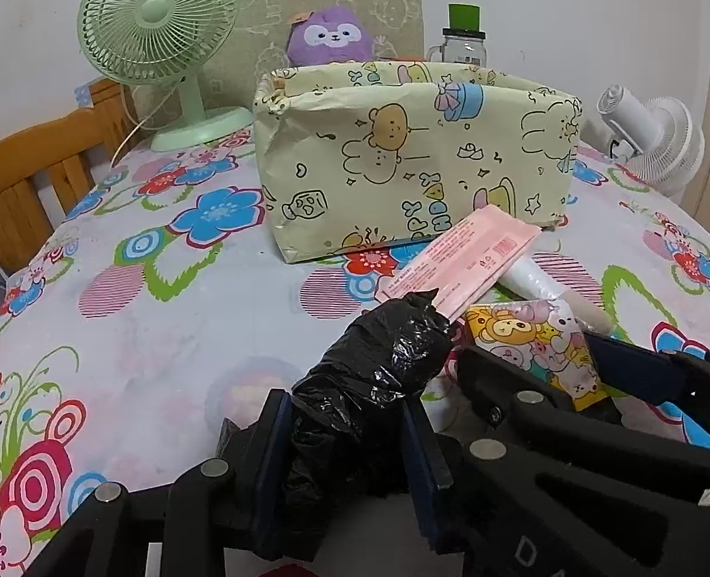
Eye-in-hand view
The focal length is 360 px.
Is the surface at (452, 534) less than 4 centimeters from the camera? Nope
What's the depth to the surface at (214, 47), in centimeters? Its depth is about 37 centimeters.
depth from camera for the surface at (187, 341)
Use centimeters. That's 17 centimeters.
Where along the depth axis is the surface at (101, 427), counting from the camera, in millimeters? Its depth is about 128 millimeters.
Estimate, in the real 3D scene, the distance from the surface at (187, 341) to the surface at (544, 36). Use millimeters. Approximately 877 millimeters.
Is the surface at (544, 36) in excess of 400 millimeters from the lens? Yep
